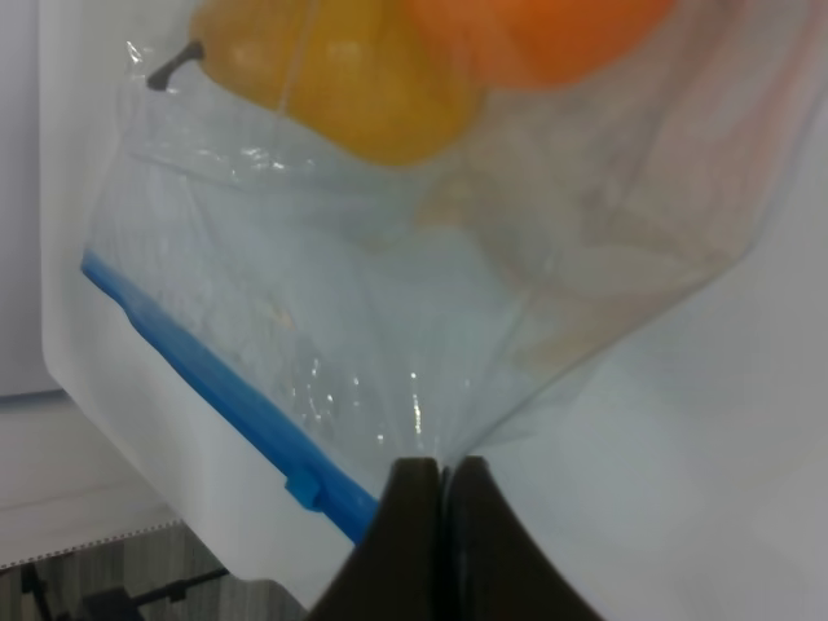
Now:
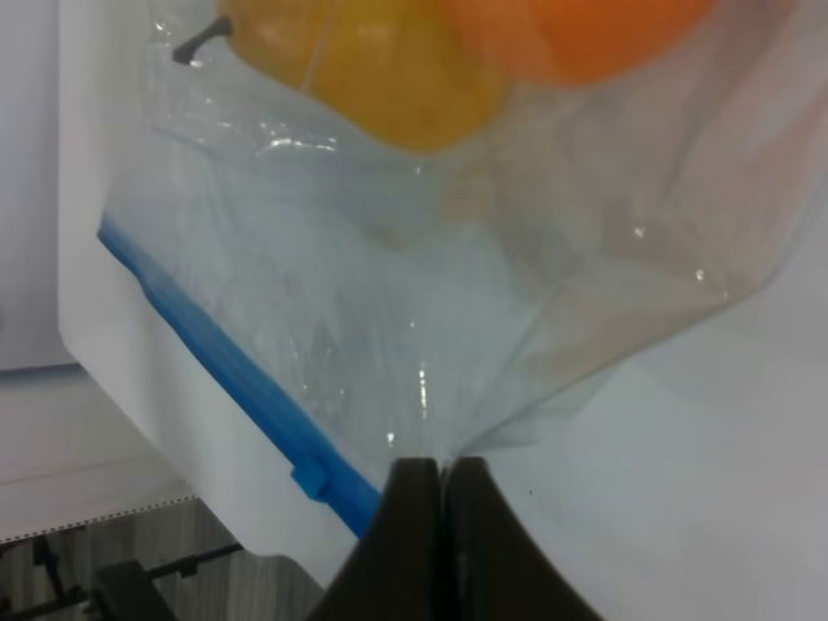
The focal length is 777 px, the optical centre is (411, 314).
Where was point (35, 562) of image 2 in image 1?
[23, 590]
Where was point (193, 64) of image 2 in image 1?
[169, 90]
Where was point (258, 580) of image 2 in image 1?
[248, 604]
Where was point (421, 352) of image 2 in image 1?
[399, 371]
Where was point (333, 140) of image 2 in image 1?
[311, 160]
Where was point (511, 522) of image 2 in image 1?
on the gripper
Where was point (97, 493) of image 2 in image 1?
[84, 520]
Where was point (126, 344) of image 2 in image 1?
[108, 369]
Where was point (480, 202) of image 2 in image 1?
[453, 222]
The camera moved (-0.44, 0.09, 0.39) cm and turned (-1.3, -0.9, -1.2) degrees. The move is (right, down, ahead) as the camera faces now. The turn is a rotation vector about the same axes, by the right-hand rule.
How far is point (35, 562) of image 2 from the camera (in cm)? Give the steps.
In image 1: (23, 590)
Lens distortion: small
Without the rotation = (23, 590) rotated by (1.3, 0.9, 1.2) degrees = (36, 560)
Disparity in y = 560 - 562 = -2 px, too small to triangulate
Estimated depth ≈ 238.8 cm
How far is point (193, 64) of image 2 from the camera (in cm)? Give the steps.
In image 1: (169, 90)
Lens distortion: small
Without the rotation = (169, 90) rotated by (1.3, 0.9, 1.2) degrees = (186, 67)
Disparity in x = 186 - 193 = -7 px, too small to triangulate
Estimated depth ≈ 44.8 cm
